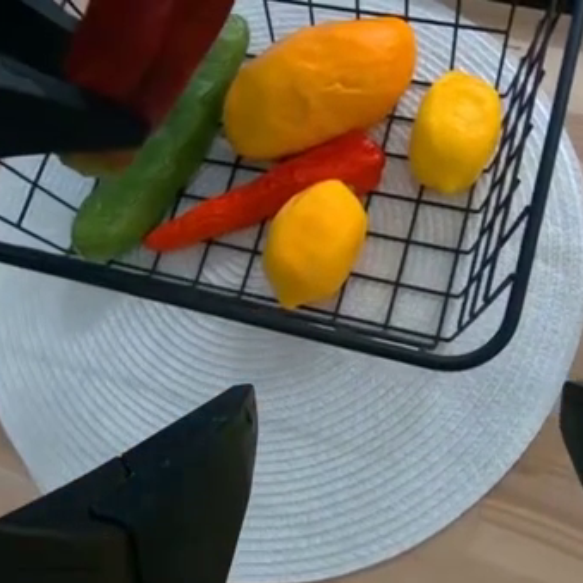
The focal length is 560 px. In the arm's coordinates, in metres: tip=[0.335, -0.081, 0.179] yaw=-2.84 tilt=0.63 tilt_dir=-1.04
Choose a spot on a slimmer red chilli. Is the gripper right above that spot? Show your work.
Slimmer red chilli: pixel (267, 191)
Going straight down, the gripper lands at: (439, 438)
Error right in the picture ≈ -0.093 m
Error up in the picture ≈ 0.137 m
Picture right, in the arm's axes = (cos(yaw), sin(yaw)) = (cos(-2.84), sin(-2.84)) = (-0.955, -0.297)
Picture up, in the arm's axes = (-sin(yaw), cos(yaw)) = (0.297, -0.955)
Move = error right × picture right + error up × picture up = -0.093 × (-0.955, -0.297) + 0.137 × (0.297, -0.955) = (0.130, -0.103) m
Goal = tip + move = (0.335, -0.081) + (0.130, -0.103) = (0.465, -0.184) m
Distance to move = √(0.130² + (-0.103)²) = 0.166 m
Lined up (within 0.02 m)? 0.166 ≥ 0.02, so no
